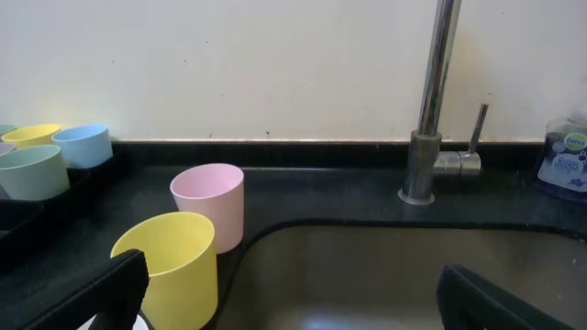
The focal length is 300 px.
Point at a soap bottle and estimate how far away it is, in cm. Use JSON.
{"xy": [564, 158], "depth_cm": 34.7}
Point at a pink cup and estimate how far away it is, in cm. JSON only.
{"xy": [208, 203], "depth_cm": 26.7}
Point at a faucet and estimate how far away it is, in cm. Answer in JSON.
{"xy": [430, 109], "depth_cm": 33.6}
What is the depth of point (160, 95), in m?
0.455
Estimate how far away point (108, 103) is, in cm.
46.7
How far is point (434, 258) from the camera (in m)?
0.314
